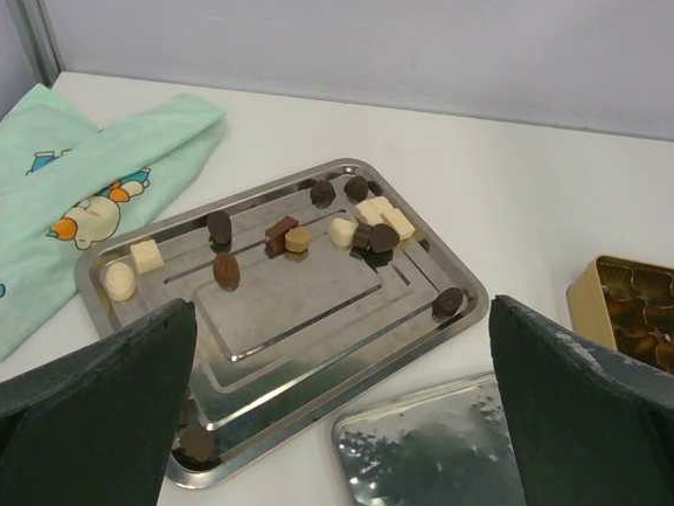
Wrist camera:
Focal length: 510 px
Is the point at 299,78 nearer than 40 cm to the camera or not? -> No.
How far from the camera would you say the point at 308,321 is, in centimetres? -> About 48.3 cm.
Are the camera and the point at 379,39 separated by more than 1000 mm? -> No.
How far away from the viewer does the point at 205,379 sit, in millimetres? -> About 436 mm.
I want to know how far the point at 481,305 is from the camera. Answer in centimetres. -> About 51.4 cm.
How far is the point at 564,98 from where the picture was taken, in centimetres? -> About 73.7 cm.
